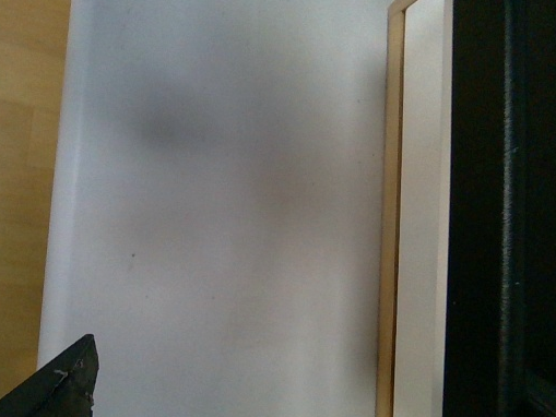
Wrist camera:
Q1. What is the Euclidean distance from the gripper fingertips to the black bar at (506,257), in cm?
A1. 5.2

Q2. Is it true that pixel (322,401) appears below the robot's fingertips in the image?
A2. yes

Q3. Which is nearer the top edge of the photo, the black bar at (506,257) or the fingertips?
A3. the black bar at (506,257)

